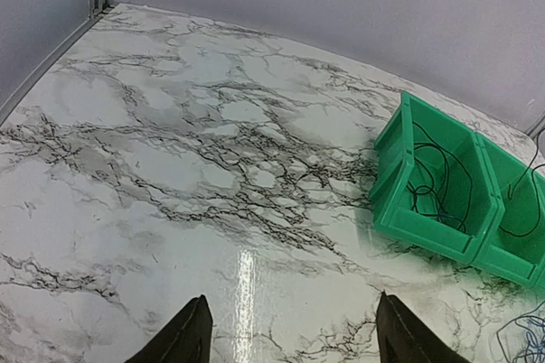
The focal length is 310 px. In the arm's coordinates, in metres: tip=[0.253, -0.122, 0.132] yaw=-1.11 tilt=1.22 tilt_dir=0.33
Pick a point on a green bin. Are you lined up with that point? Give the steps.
Green bin: pixel (407, 162)
Where the gripper would land if lowered straight down: (233, 352)
Offset right in the image ~ 0.127 m
Offset up in the image ~ 0.149 m
Image right, in the arm's axes = (cos(yaw), sin(yaw)) = (cos(-1.11), sin(-1.11)) = (0.445, -0.896)
Image up, in the arm's axes = (-sin(yaw), cos(yaw)) = (0.896, 0.445)
Move = offset right * image right + offset up * image up = 0.127 * (0.445, -0.896) + 0.149 * (0.896, 0.445) = (0.190, -0.047) m
Goal = tip + move = (0.253, -0.122) + (0.190, -0.047) = (0.443, -0.169) m
Length of the move = sqrt(0.190**2 + (-0.047)**2) = 0.196 m
Lined up (within 0.02 m)? 0.196 >= 0.02, so no
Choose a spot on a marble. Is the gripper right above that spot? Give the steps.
Marble: pixel (188, 157)
Where the gripper would land if lowered straight down: (233, 352)
Offset right in the image ~ -0.060 m
Offset up in the image ~ 0.168 m
Image right, in the arm's axes = (cos(yaw), sin(yaw)) = (cos(-1.11), sin(-1.11)) = (0.445, -0.896)
Image up, in the arm's axes = (-sin(yaw), cos(yaw)) = (0.896, 0.445)
Move = offset right * image right + offset up * image up = -0.060 * (0.445, -0.896) + 0.168 * (0.896, 0.445) = (0.124, 0.129) m
Goal = tip + move = (0.253, -0.122) + (0.124, 0.129) = (0.377, 0.007) m
Length of the move = sqrt(0.124**2 + 0.129**2) = 0.179 m
Lined up (within 0.02 m)? 0.179 >= 0.02, so no
